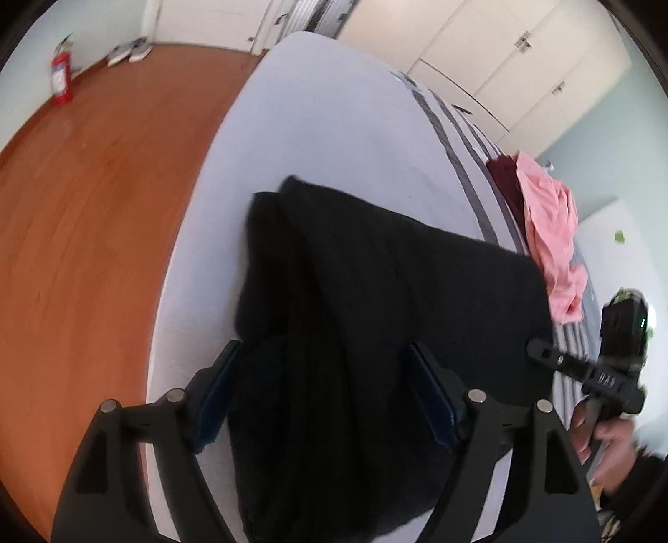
Prompt: Find the depth of the surface at 281,166. Measure in cm. Round it.
Response: The camera is 18 centimeters from the surface at 281,166.

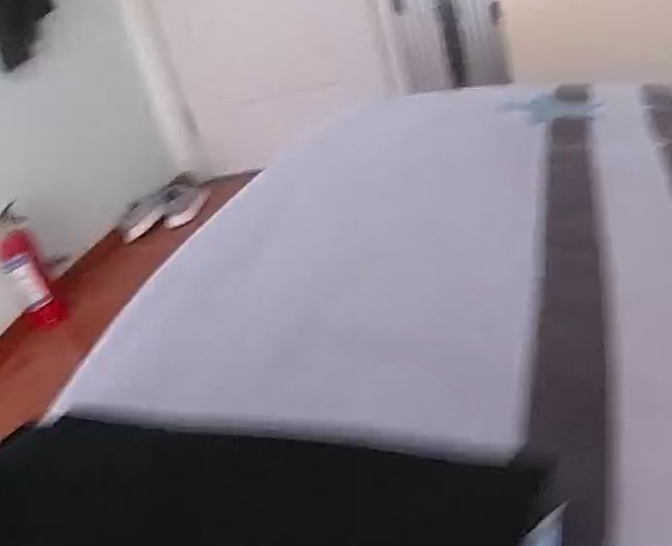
Prompt: Find the depth of the surface at 155,202. Measure in cm. Round it.
Response: The camera is 214 centimeters from the surface at 155,202.

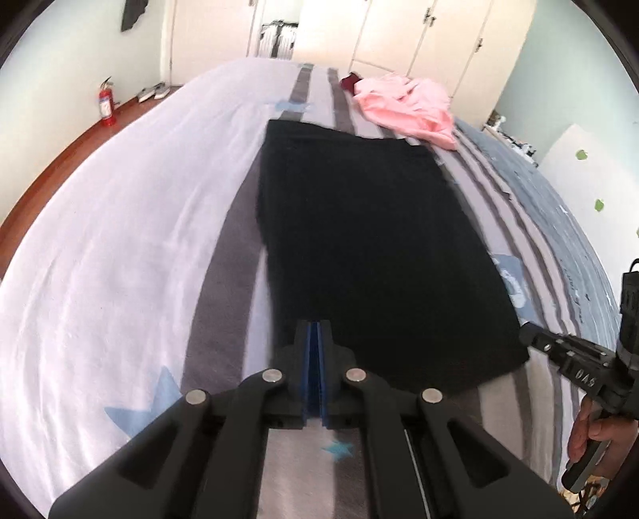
Prompt: Find the depth of the surface at 127,138. Measure in cm. Round it.
Response: The camera is 28 centimeters from the surface at 127,138.

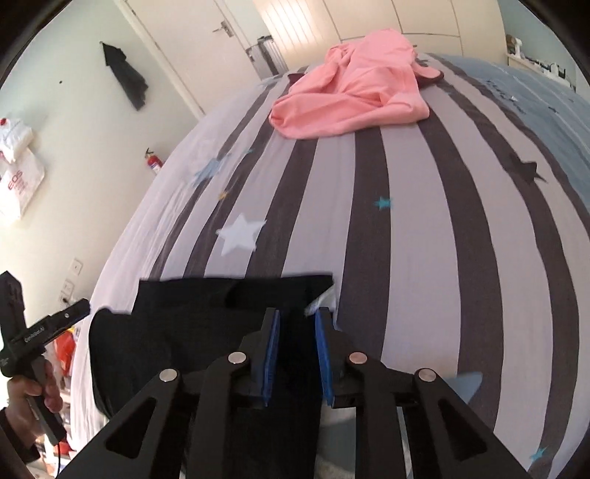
Prompt: Find the depth of the surface at 409,79. Measure in cm. Round it.
Response: The camera is 27 centimeters from the surface at 409,79.

